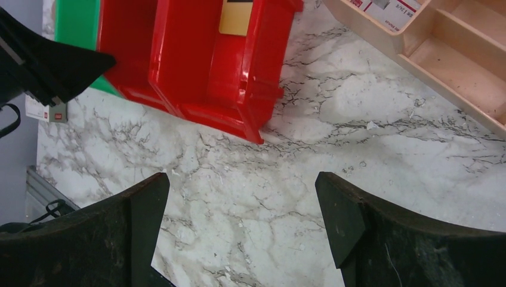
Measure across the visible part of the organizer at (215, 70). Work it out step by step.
Physical size: about 13.3 cm
Edge pixels: (152, 43), (280, 71)
Apparent size = sqrt((280 - 152)^2 + (71 - 43)^2) = 131 px
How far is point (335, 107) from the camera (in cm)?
25.7
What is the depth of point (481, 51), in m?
0.168
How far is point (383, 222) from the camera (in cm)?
7.8
